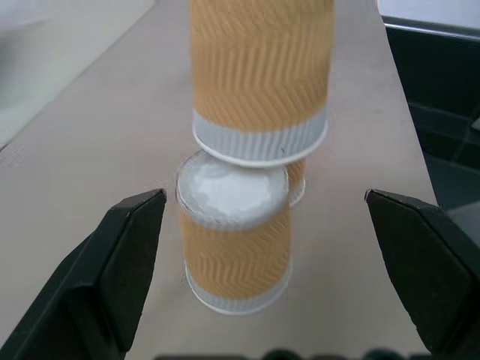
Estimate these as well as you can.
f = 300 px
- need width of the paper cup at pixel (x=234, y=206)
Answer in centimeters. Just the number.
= 5.4
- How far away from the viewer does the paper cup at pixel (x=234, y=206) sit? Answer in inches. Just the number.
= 4.9
